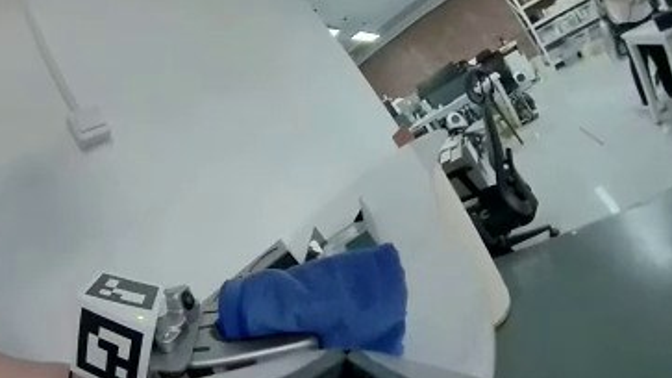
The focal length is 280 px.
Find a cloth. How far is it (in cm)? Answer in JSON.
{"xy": [348, 299], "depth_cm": 22.6}
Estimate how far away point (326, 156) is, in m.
1.270
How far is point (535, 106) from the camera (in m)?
3.267
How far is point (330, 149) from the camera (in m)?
1.315
